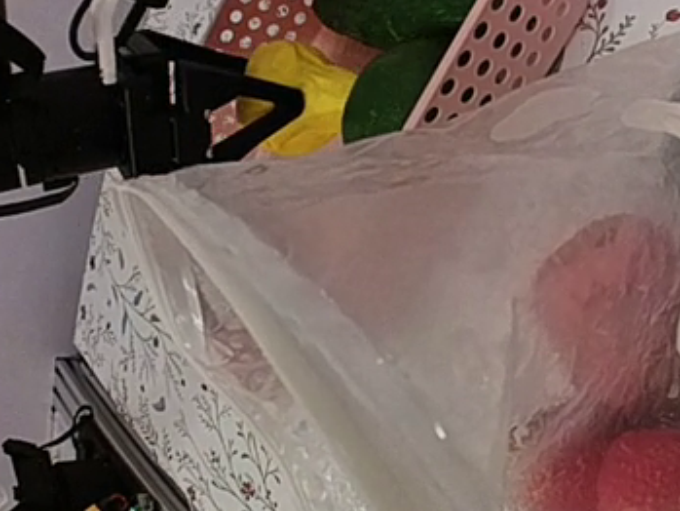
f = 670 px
The z-distance from the camera to pixel (170, 141) is 32 centimetres.
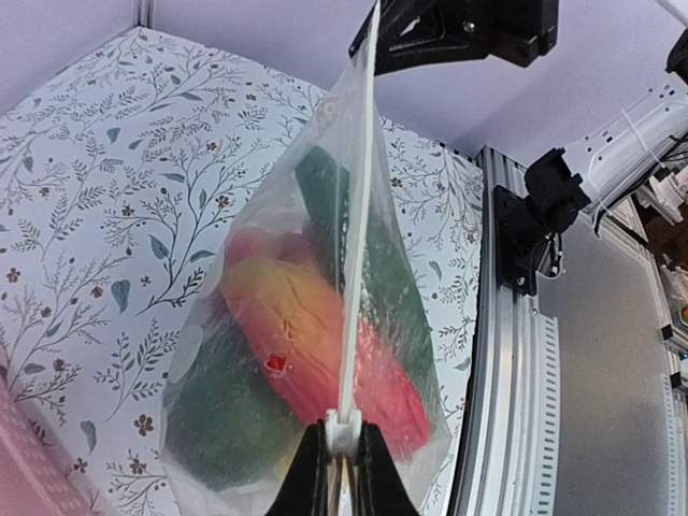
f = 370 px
The z-distance from the camera to pixel (318, 329) is 13 centimetres.
